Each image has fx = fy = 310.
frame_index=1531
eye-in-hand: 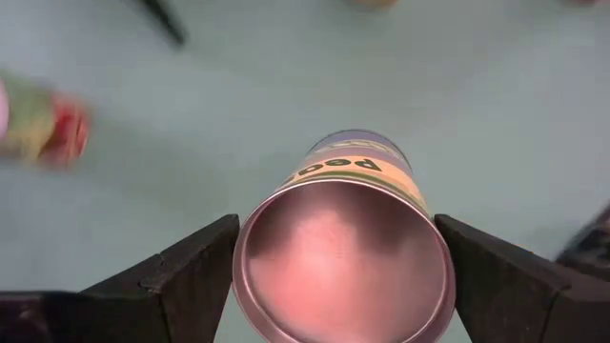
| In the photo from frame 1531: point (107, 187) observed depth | 26.1 centimetres |
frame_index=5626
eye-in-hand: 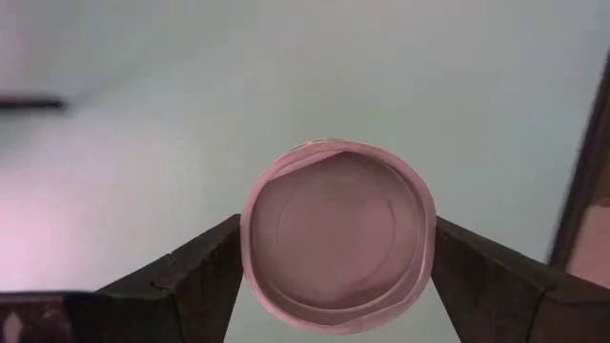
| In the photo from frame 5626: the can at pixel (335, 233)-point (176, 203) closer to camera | the can at pixel (335, 233) |
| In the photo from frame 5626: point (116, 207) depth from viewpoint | 26.7 centimetres |
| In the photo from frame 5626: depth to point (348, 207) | 10.1 centimetres |
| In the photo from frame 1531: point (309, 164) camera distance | 11.0 centimetres |
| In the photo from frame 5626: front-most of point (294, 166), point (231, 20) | point (294, 166) |
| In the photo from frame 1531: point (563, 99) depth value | 33.5 centimetres |
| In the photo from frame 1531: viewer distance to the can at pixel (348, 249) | 10.1 centimetres |
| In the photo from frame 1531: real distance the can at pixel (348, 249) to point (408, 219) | 2.2 centimetres |
